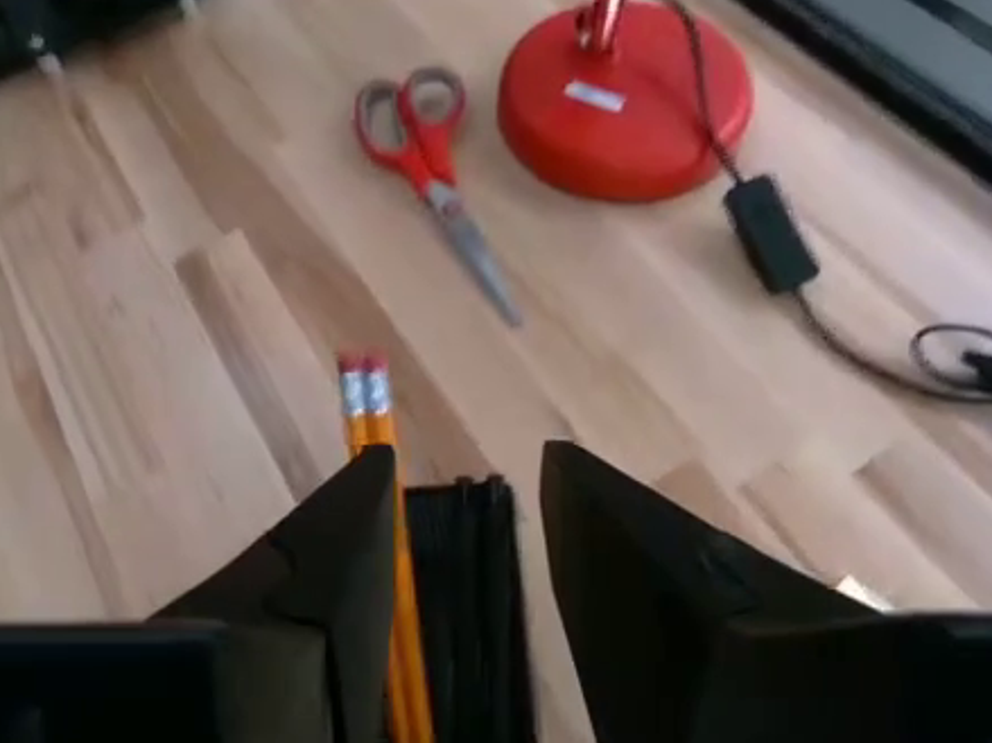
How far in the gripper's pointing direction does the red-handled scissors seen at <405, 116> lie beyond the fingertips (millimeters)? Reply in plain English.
Along the gripper's pointing direction, the red-handled scissors seen at <405, 116> lies ahead of the fingertips by 381 millimeters.
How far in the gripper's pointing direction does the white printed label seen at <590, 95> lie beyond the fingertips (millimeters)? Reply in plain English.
Along the gripper's pointing direction, the white printed label seen at <590, 95> lies ahead of the fingertips by 357 millimeters.
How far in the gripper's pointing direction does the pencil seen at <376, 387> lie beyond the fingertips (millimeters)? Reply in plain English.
Along the gripper's pointing direction, the pencil seen at <376, 387> lies ahead of the fingertips by 115 millimeters.
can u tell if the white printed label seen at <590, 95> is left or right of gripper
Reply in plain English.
To reach the white printed label seen at <590, 95>, the hand has to go right.
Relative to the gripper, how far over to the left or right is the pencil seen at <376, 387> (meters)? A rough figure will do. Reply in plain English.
To line the gripper up with the pencil seen at <376, 387>, it needs to move 0.02 meters left.
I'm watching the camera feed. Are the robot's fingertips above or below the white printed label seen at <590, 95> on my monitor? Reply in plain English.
In the frame, the robot's fingertips are below the white printed label seen at <590, 95>.
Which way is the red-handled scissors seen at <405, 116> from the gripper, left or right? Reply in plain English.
Horizontally, the red-handled scissors seen at <405, 116> is offset from the gripper to the left.
